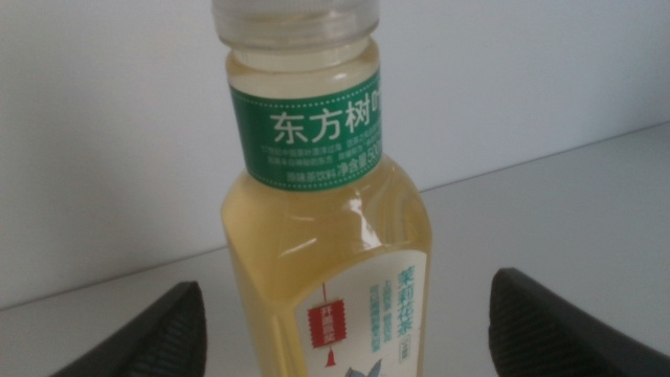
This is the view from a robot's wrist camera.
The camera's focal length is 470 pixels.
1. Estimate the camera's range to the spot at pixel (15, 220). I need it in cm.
28.1 centimetres
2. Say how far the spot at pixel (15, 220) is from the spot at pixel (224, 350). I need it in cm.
14.7 centimetres
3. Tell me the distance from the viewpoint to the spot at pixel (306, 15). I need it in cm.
26.6 centimetres
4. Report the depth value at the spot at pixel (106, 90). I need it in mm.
254 millimetres
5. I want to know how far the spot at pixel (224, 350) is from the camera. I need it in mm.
268 millimetres
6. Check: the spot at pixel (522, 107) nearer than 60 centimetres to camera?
Yes
